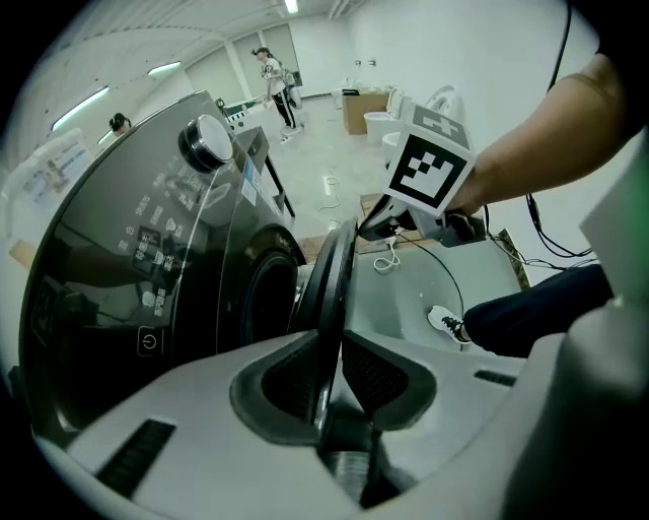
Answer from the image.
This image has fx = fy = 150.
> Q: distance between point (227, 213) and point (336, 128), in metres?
3.063
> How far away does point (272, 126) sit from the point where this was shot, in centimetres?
221.1
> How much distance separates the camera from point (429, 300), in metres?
0.724
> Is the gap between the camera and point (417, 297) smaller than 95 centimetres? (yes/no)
yes
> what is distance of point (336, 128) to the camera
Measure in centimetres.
223.5
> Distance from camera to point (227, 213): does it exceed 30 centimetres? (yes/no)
no
